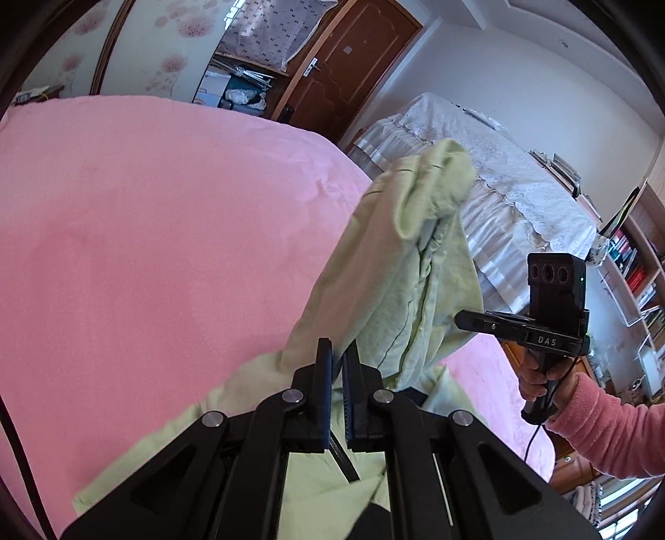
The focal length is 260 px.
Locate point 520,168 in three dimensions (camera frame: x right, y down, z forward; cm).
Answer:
(99.1, -58.7, 94.9)

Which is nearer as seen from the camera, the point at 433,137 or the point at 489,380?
the point at 489,380

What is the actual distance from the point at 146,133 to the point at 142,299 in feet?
1.811

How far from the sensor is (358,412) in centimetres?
7.4

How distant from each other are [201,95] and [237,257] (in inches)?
62.71

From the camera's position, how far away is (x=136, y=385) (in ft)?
0.568

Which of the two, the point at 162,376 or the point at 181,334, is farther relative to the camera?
the point at 181,334

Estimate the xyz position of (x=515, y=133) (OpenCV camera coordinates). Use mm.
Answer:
(1312, -1050, 1209)

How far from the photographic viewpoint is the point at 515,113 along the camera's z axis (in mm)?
1170

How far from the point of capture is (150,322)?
0.223 meters

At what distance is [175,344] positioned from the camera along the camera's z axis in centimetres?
22.5

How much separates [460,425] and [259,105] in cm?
216.7

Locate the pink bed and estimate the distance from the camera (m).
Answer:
(145, 232), 0.292 m

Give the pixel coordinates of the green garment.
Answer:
[420,266]

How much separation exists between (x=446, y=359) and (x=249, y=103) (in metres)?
2.066

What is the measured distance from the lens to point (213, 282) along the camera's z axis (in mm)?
303

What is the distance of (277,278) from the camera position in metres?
0.364

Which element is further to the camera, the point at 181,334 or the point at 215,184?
the point at 215,184

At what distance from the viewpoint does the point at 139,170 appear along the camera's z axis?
1.200ft
